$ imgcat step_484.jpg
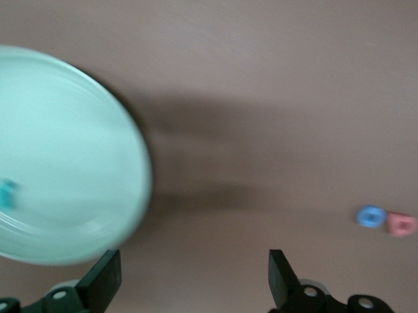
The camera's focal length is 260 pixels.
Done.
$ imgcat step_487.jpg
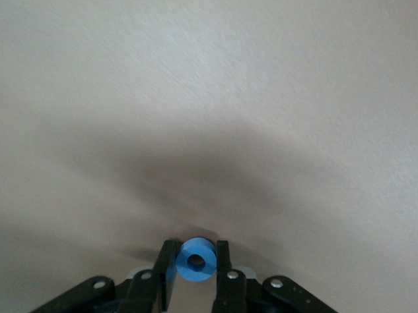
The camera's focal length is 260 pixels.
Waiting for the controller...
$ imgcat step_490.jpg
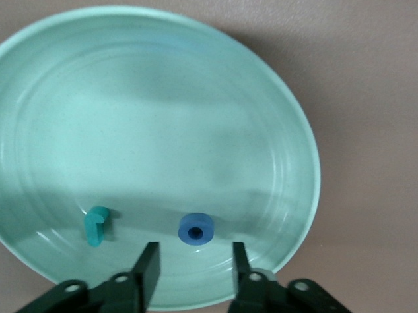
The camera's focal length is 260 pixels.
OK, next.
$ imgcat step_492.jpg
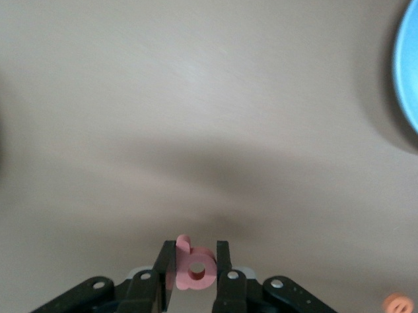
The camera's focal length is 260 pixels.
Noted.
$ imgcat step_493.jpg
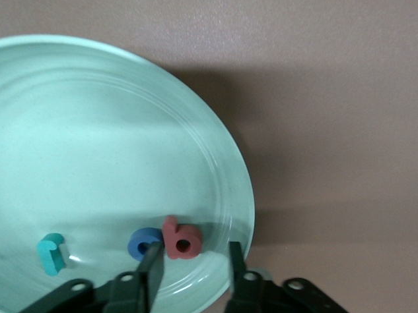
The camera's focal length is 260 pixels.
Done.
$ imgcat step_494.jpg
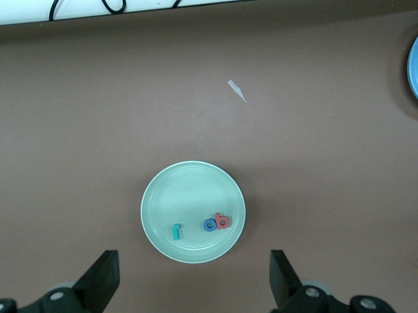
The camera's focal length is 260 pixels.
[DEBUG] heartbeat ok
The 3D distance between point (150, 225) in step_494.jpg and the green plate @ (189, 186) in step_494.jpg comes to 106 millimetres.
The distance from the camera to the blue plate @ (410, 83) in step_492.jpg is 224 millimetres.
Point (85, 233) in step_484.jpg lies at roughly 264 millimetres from the camera.
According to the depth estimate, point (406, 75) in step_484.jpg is 239 millimetres from the camera.
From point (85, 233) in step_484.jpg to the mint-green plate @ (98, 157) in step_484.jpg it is 83 millimetres.
